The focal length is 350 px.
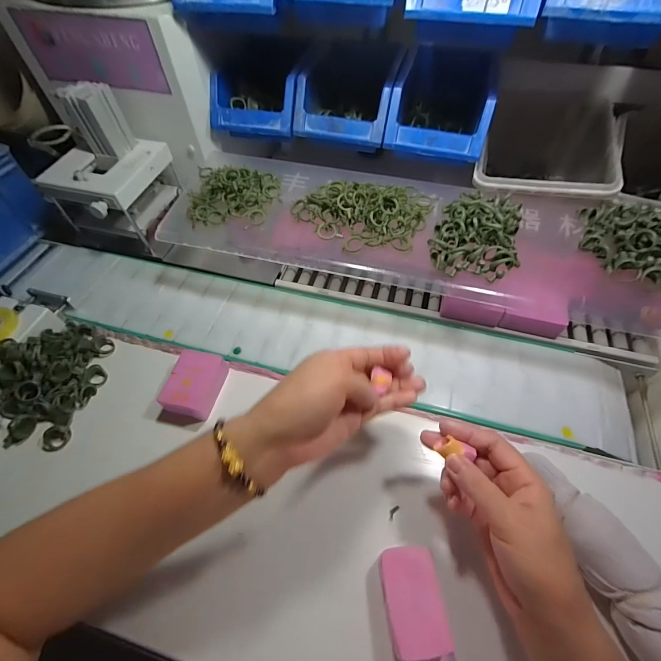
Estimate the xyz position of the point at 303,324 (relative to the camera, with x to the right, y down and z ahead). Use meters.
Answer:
(-0.034, -0.008, 0.450)

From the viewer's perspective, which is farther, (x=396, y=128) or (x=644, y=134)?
(x=644, y=134)

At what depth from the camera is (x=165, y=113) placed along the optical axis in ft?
1.618

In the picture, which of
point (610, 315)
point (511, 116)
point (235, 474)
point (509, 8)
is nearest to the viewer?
point (235, 474)

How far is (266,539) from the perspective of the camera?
0.333 m

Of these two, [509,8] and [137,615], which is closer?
[137,615]

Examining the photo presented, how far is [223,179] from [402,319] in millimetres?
280

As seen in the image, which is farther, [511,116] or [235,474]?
[511,116]

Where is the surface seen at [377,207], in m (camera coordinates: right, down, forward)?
(0.052, -0.136, 0.387)

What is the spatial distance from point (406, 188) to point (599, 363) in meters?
0.313

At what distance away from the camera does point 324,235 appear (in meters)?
0.404

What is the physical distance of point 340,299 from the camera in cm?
47.7

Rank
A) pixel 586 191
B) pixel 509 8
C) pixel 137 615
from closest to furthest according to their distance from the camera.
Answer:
pixel 137 615 < pixel 509 8 < pixel 586 191

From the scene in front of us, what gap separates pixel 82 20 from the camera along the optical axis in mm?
427

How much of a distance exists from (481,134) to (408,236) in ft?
0.529

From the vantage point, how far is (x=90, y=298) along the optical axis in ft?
1.587

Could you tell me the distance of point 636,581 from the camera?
257mm

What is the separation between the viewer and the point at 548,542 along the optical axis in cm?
22.3

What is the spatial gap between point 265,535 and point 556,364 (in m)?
0.369

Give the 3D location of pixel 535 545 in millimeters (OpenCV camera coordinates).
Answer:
(134, 141, 224)

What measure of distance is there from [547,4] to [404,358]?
34.1 centimetres

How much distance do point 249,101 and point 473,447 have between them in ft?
1.744

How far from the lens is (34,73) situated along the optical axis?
502 millimetres
